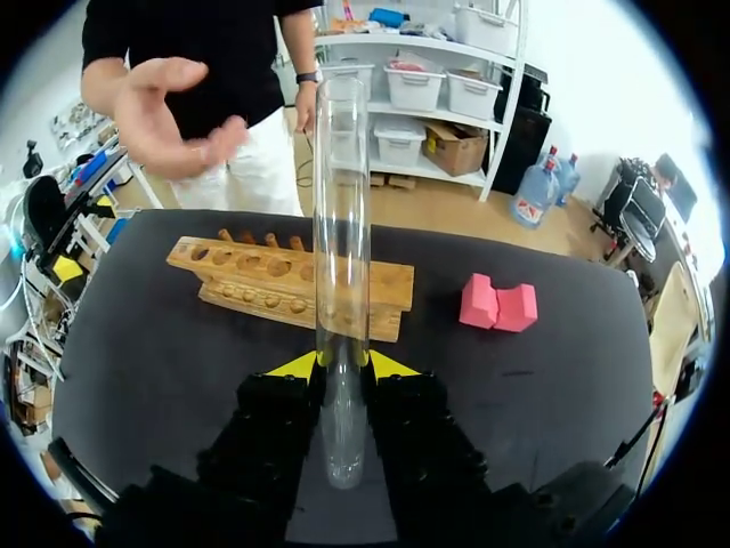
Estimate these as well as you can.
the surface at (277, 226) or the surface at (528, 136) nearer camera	surface at (277, 226)
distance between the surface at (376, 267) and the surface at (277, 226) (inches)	7.9
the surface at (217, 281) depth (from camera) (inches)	10.3
